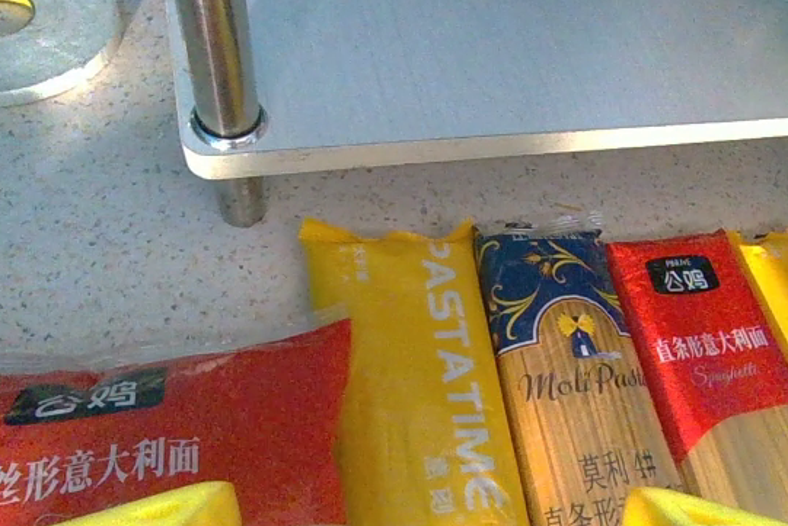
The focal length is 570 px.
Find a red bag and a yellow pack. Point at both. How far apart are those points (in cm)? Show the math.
Red bag: at (57, 446), depth ~ 18.3 cm
Yellow pack: at (431, 484), depth ~ 22.3 cm
Difference in the image plane ~ 12.5 cm
Depth difference = 22.3 - 18.3 = 4.0 cm
Straight-line distance = sqrt(difference in the image plane**2 + depth difference**2) = sqrt(12.5**2 + 4.0**2) = 13.1 cm
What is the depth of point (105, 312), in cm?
25.6
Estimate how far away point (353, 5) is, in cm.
28.5
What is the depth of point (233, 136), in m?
0.231
